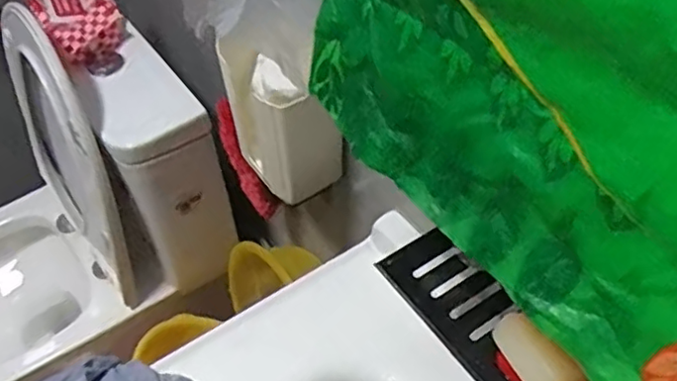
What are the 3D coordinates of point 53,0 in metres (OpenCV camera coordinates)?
(-0.448, -0.296, 1.049)

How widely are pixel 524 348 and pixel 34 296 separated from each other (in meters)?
1.118

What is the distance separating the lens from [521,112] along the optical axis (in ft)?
0.822

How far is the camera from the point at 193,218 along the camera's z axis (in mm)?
1037

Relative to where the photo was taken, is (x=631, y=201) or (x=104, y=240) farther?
(x=104, y=240)

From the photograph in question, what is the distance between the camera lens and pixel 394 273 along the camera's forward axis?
1.738ft

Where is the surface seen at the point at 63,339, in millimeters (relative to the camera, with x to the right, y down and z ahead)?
(-462, 252, 1065)

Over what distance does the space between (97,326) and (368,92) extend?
902 mm

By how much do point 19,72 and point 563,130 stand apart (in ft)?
3.414

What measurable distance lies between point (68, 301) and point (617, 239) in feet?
4.109

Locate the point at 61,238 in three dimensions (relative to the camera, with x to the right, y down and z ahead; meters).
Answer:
(-0.545, 0.096, 1.268)

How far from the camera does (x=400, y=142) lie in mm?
324

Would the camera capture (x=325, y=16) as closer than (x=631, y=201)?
No

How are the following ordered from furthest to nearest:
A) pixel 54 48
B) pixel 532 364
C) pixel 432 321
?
pixel 54 48
pixel 432 321
pixel 532 364

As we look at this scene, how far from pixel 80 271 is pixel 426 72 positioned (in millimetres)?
1172

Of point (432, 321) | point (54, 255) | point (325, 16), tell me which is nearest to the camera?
point (325, 16)

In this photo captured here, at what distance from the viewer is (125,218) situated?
0.989 metres

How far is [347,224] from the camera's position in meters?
1.019

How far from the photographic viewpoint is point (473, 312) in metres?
0.507

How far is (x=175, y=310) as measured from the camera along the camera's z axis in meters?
1.140

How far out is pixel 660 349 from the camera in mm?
227
